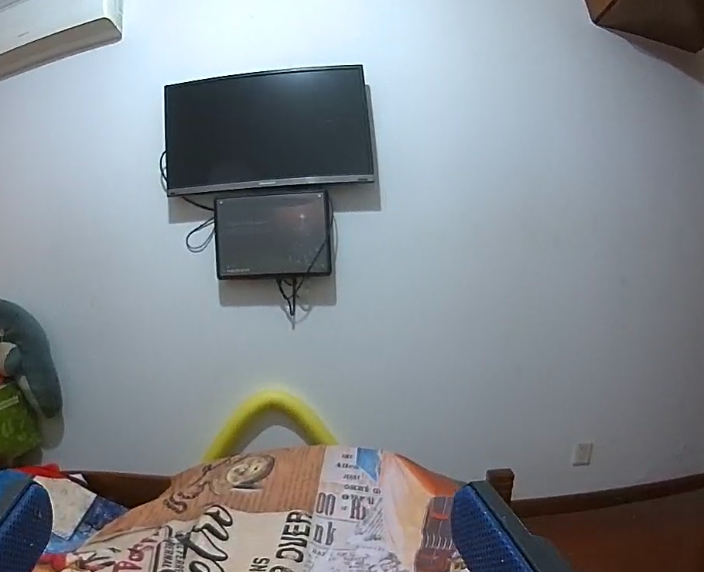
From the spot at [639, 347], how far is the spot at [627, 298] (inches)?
I get 8.2 inches.
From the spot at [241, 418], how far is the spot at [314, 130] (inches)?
I get 41.4 inches.
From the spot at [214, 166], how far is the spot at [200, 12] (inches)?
I get 28.5 inches.
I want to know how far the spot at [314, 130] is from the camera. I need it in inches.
The camera is 63.4 inches from the spot at [314, 130].
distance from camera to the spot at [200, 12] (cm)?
167.0 centimeters, roughly.
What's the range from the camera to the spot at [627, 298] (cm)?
Around 172.6 centimeters.
